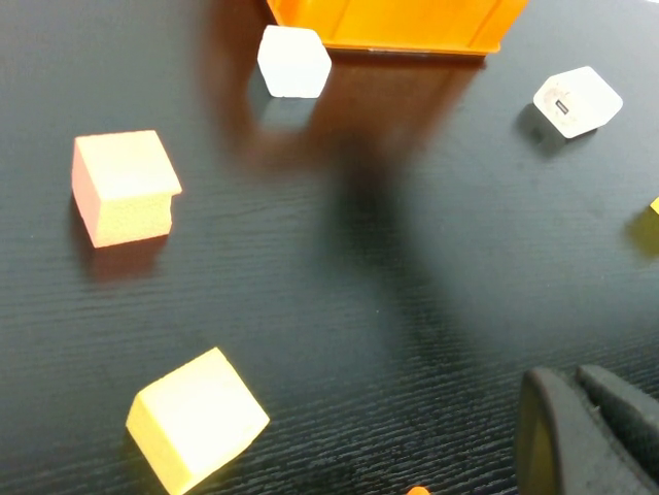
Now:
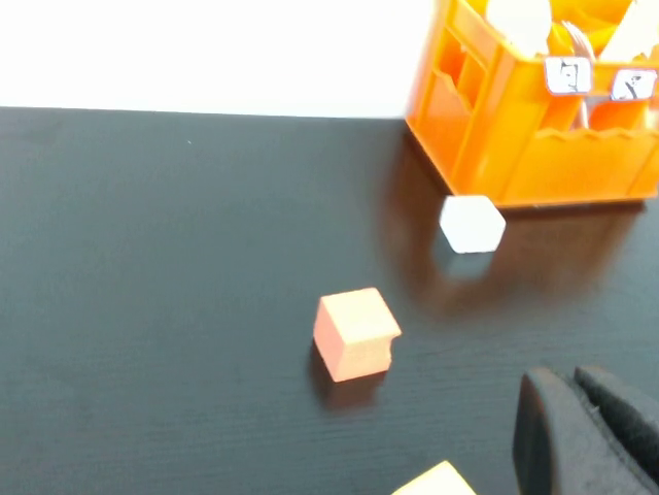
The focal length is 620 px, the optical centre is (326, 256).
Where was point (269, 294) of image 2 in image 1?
[15, 130]
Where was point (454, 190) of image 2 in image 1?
[279, 19]
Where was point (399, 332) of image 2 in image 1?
[179, 189]
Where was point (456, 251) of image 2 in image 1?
[273, 94]
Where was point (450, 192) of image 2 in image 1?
[274, 21]
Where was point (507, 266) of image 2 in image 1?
[329, 118]
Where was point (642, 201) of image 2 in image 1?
[483, 56]
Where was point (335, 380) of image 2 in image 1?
[95, 245]
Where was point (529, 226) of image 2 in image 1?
[360, 72]
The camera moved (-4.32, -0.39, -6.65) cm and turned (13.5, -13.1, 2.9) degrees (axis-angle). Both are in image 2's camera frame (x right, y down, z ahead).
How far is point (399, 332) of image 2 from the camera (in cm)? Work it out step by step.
Same point in image 1: (179, 189)
Lens distortion: small
Corrected for the turn = (179, 189) rotated by (-13.5, 13.1, -2.9) degrees = (324, 340)
Parallax in x = 324 - 399 = -75 px
Pixels from centre = 324 - 326 = -2 px
Depth = (focal length * move right - pixels from centre * move ahead) / parallax = (620 * (-4.32) - (-2) * (-6.65)) / (-75) = (-2678.4 - 13.3) / (-75) = -2691.7 / (-75) = 35.9 cm
